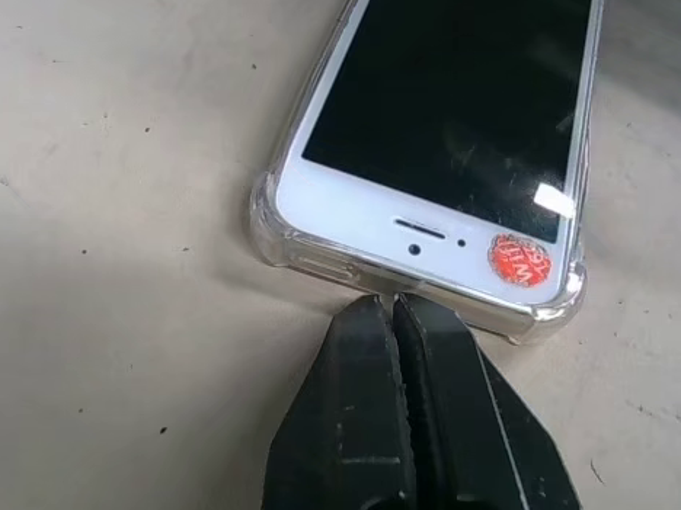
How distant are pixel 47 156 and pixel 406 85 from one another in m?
0.074

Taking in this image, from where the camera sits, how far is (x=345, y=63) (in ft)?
0.403

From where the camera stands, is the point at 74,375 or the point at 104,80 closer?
the point at 74,375

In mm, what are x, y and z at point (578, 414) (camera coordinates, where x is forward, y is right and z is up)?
(101, 42, -29)

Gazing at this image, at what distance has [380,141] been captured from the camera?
11.3 cm

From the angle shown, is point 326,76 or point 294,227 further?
point 326,76

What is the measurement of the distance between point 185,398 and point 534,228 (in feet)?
0.228

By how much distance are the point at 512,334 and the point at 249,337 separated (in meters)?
0.048

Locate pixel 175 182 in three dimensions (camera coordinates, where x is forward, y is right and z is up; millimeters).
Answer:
(113, -32, 14)

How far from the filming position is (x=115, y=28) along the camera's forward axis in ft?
0.433

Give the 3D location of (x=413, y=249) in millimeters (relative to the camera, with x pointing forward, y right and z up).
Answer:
(103, 13, 1)

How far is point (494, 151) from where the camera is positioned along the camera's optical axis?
11.6 centimetres

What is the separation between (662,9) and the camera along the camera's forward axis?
170 millimetres

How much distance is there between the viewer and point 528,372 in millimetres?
104

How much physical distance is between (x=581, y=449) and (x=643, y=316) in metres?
0.033

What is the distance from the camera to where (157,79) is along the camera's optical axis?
4.98 inches

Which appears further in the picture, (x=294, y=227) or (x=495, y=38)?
(x=495, y=38)

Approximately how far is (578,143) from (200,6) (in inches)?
3.67

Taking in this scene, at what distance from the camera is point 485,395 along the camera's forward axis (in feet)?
0.221

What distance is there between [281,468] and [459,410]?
2.1 centimetres

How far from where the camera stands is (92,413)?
8.8 centimetres
